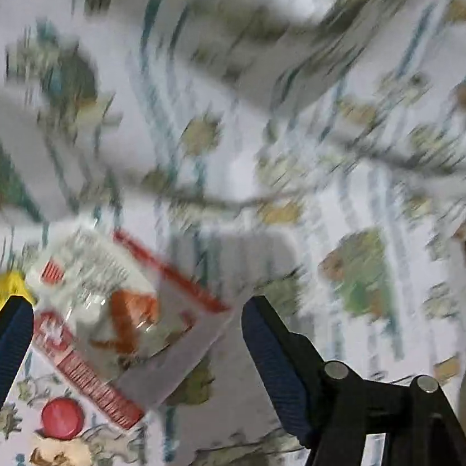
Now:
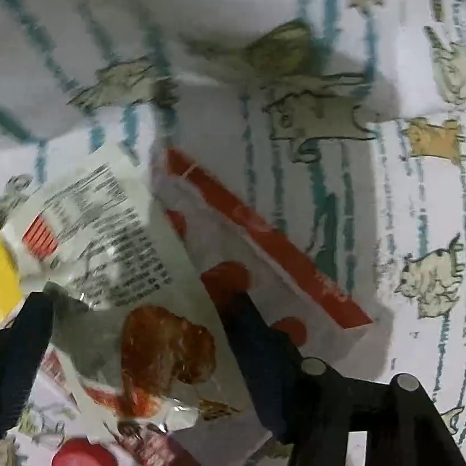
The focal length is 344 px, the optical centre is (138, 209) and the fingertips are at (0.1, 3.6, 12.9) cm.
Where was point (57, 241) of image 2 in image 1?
[63, 272]
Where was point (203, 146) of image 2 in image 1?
[134, 227]
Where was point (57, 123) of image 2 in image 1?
[57, 212]
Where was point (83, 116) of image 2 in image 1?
[71, 210]
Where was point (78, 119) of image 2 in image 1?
[68, 211]
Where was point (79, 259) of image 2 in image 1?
[75, 278]
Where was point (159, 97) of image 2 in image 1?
[113, 199]
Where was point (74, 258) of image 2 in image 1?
[73, 278]
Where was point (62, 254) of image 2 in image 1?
[66, 278]
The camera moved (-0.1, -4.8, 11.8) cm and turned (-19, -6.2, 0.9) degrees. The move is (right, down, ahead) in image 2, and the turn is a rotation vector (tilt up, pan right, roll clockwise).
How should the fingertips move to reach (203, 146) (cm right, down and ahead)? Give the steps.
Same point in image 1: (134, 227)
Lens distortion: small
With the camera's turn undone = (134, 227) rotated by (19, 6.2, -0.9) degrees = (172, 110)
Parallax in y = 110 − 146 = -36 px
Pixels from centre = 110 − 209 = -99 px
Depth = (focal length × move down − pixels from centre × move ahead) / parallax = (344 × (-4.8) − (-99) × 11.8) / (-36) = (-1651.2 − (-1168.2)) / (-36) = -483 / (-36) = 13.4 cm
Right of the camera = (x − centre x) × depth / focal length = (203 − 138) × 13.4 / 344 = 2.5 cm
Down from the camera = (y − centre y) × depth / focal length = (146 − 209) × 13.4 / 344 = -2.5 cm
Offset = (right, down, depth) − fingertips = (2.5, -2.5, 13.4) − (0.1, 3.6, 12.9) = (2.4, -6.1, 0.5) cm
Would the fingertips close on that exact spot? no
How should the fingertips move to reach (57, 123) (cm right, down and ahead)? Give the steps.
Same point in image 1: (57, 212)
Lens distortion: small
With the camera's turn undone = (57, 212) rotated by (19, 6.2, -0.9) degrees = (92, 96)
Parallax in x = 92 − 57 = 35 px
Pixels from centre = 92 − 138 = -46 px
Depth = (focal length × move right − pixels from centre × move ahead) / parallax = (344 × (-0.1) − (-46) × 11.8) / 35 = (-34.4 − (-542.8)) / 35 = 508.4 / 35 = 14.5 cm
Right of the camera ≈ -3.6 cm
Down from the camera ≈ -3.8 cm
Offset = (right, down, depth) − fingertips = (-3.6, -3.8, 14.5) − (0.1, 3.6, 12.9) = (-3.7, -7.4, 1.6) cm
Would the fingertips close on that exact spot? no
